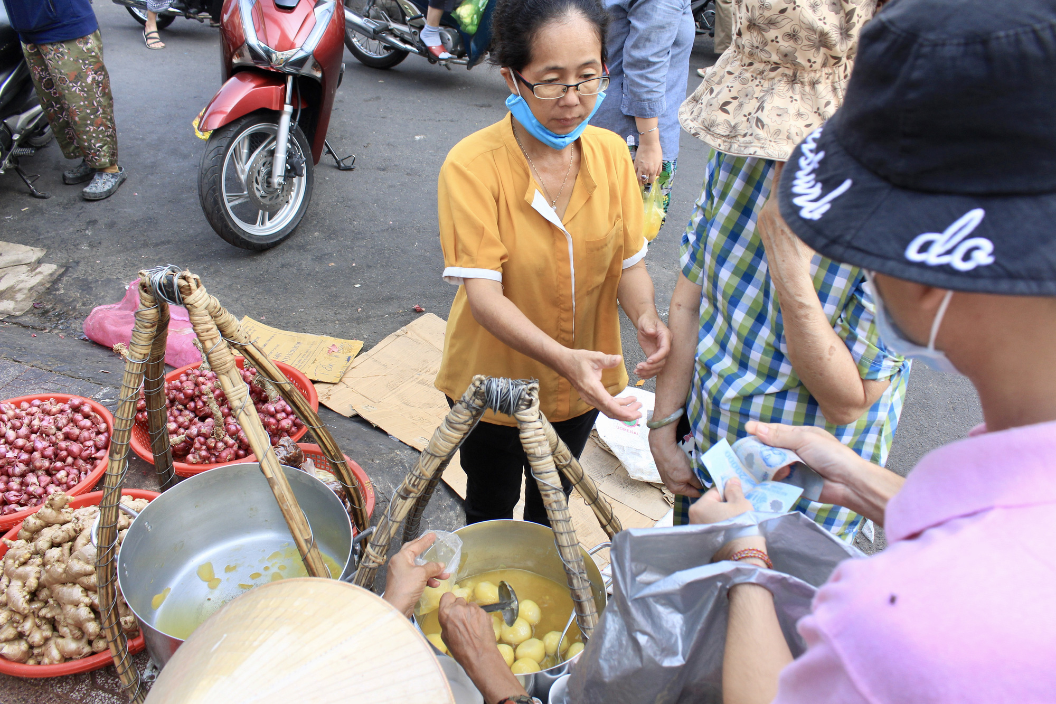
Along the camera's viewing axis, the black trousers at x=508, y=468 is 149 cm out.
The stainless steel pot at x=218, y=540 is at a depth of 143 cm.
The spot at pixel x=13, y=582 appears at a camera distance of 139 cm.
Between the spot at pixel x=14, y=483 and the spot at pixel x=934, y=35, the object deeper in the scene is the spot at pixel x=14, y=483.
